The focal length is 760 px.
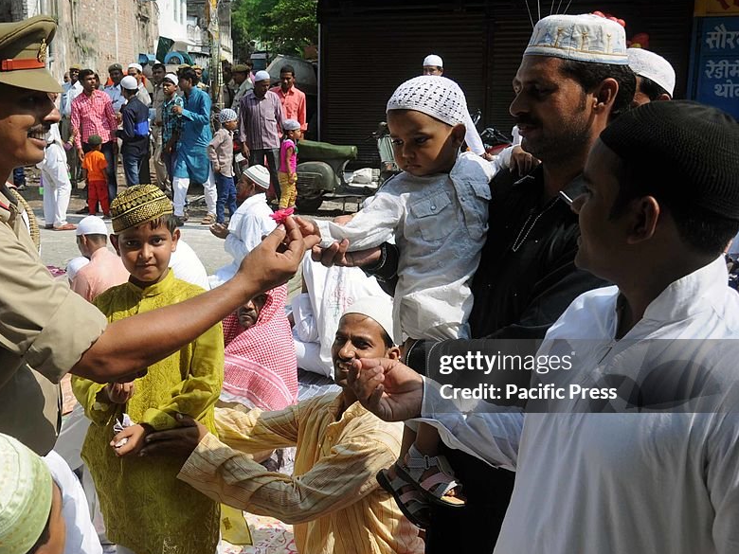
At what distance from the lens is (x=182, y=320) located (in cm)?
196

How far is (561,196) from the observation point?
2.03 metres

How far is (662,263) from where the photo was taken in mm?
1356

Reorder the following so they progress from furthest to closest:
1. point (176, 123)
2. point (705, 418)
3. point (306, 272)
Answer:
point (176, 123)
point (306, 272)
point (705, 418)

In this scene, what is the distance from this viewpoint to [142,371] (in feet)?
7.27

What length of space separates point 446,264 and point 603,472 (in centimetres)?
104

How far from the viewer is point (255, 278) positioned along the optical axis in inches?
81.4

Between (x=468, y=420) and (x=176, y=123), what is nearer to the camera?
(x=468, y=420)

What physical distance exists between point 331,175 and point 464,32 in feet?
12.0

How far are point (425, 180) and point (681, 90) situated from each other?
11.8 metres

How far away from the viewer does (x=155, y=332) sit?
1.92 meters

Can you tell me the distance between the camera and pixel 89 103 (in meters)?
11.6

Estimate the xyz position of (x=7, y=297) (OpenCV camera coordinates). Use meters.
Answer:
(-0.84, 0.05, 1.71)

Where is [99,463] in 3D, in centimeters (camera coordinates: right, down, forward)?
(-102, 71, 283)

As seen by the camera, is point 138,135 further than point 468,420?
Yes

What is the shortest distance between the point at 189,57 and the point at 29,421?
79.2ft

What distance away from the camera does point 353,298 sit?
210 inches

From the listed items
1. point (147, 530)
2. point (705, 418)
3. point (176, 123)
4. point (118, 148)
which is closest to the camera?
point (705, 418)

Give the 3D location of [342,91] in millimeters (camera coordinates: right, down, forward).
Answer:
(-507, -3463, 14100)

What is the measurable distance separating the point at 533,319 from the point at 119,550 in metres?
1.91

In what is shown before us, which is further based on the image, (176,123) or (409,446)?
(176,123)

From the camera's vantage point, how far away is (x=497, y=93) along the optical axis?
13.5m

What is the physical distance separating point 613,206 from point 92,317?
1.24 metres
